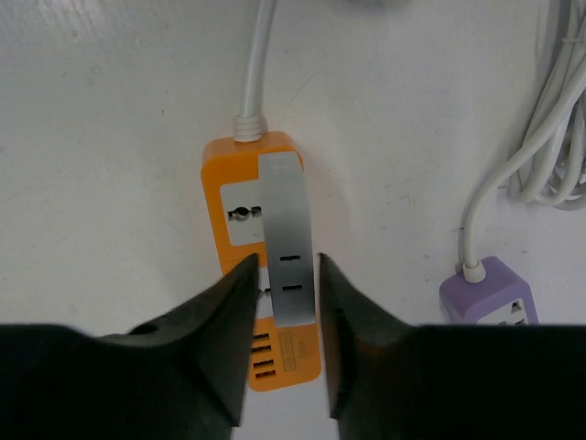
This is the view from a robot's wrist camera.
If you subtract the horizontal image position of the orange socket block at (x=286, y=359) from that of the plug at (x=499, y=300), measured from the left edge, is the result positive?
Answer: yes
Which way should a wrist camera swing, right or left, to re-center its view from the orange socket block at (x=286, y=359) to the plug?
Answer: right
